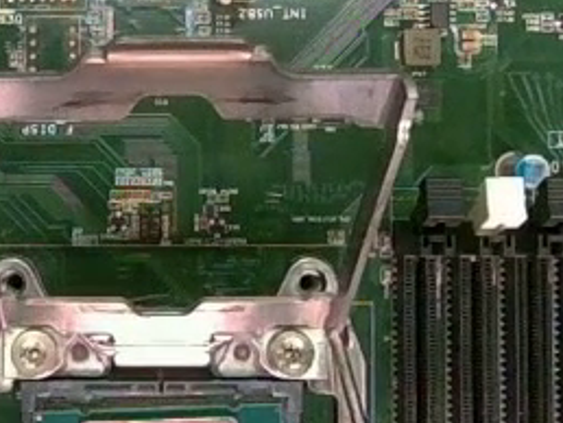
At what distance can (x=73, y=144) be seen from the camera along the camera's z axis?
0.16 m

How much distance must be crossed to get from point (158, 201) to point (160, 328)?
0.02 m

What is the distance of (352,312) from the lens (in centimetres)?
16.6

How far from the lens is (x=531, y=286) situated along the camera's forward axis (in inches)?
6.61

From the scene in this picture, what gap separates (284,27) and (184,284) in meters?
0.05

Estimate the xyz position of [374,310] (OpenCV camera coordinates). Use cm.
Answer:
(1.7, 1.8, 16.7)

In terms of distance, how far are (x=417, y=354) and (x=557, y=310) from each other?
2.6cm

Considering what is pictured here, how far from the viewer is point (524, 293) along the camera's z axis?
0.17 metres

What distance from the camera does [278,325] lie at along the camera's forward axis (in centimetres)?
15.8

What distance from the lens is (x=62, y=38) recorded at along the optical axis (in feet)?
0.52

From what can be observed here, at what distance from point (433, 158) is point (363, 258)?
24 millimetres

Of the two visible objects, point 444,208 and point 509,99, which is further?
point 509,99

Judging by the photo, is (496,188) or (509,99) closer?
(496,188)

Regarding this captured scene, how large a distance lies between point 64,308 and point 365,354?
5.6 centimetres

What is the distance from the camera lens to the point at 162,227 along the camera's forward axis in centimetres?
16.1

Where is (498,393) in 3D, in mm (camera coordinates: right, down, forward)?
(39, 33, 168)

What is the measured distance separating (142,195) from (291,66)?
3.7 cm

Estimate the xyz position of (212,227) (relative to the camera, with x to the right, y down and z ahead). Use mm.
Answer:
(-13, 3, 163)

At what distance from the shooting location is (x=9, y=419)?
15.4cm

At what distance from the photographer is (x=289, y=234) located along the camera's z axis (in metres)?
0.17
